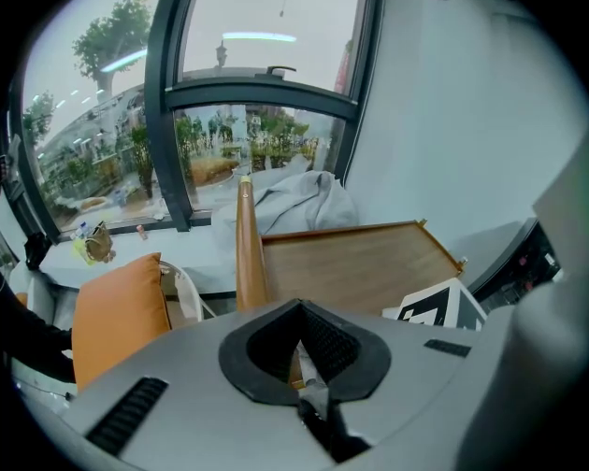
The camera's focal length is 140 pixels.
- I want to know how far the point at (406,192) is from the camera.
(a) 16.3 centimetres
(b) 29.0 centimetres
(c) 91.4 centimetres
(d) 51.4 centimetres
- d
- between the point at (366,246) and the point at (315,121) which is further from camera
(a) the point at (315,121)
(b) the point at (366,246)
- a
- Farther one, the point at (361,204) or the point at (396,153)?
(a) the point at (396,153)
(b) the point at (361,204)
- b
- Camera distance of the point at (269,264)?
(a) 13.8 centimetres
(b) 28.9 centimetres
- b
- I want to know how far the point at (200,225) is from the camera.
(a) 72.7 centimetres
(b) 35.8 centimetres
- a
